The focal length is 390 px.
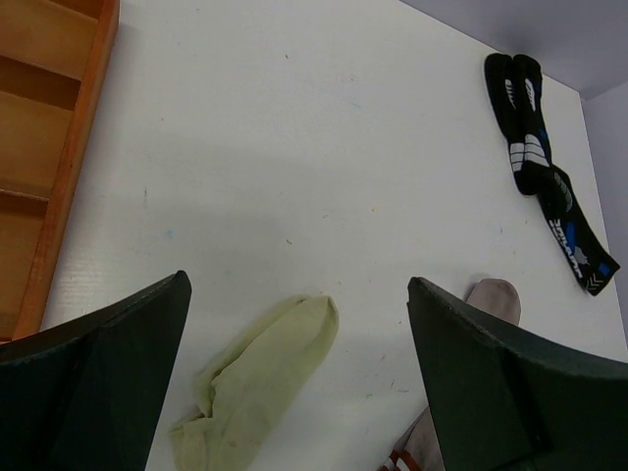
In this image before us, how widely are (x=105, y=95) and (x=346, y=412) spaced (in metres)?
0.336

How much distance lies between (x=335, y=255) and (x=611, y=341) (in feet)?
1.697

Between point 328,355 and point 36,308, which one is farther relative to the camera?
point 328,355

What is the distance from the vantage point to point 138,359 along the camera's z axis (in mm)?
107

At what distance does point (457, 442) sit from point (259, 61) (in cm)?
36.8

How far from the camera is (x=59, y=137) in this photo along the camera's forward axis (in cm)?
27.4

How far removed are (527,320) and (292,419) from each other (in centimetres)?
35.1

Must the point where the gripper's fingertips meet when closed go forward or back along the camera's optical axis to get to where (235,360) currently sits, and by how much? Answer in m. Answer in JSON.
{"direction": "forward", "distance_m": 0.146}

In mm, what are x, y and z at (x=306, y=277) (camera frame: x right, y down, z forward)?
(-5, 36, 353)

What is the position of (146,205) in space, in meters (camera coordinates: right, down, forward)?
(-0.129, -0.025, 0.298)

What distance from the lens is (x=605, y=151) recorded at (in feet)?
2.280

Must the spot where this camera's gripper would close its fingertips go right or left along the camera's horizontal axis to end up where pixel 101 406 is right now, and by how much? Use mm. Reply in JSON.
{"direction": "left", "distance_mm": 44}

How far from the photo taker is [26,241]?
0.826 ft

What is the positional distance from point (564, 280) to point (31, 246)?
2.100ft

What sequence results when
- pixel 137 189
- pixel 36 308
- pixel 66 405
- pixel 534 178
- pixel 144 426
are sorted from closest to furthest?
pixel 66 405
pixel 144 426
pixel 36 308
pixel 137 189
pixel 534 178

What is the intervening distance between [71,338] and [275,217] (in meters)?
0.270

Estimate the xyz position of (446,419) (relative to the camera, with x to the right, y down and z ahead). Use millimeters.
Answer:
(38, 51, 107)

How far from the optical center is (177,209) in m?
0.308

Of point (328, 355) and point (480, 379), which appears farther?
point (328, 355)

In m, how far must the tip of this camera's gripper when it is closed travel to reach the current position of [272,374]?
0.182

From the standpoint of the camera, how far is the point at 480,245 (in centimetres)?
48.2

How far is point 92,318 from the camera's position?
97 mm

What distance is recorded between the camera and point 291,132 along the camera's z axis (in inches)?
14.83

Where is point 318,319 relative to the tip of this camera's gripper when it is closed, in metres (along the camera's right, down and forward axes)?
(0.011, 0.050, 0.169)

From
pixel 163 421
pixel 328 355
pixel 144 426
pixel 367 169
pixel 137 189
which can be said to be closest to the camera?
pixel 144 426

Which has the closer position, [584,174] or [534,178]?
[534,178]

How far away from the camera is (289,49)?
0.396m
